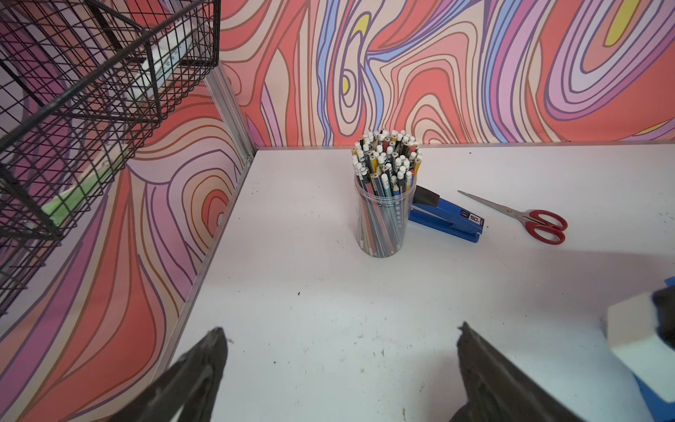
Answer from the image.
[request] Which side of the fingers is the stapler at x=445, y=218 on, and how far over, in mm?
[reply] 184mm to the right, approximately.
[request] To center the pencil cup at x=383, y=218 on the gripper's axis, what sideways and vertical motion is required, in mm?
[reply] It's 63mm to the right and 75mm down in the gripper's frame.
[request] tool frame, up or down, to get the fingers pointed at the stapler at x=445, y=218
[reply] For pointing at the stapler at x=445, y=218, the required vertical shift in the gripper's own frame is down.
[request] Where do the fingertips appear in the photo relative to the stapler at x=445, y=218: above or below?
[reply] The fingertips appear below the stapler at x=445, y=218 in the photo.
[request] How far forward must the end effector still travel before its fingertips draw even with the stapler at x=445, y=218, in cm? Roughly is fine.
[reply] About 29cm along the axis.
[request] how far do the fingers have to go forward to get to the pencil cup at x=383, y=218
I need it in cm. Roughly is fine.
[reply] 23cm from the fingertips.
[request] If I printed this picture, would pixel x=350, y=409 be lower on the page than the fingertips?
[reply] Yes.
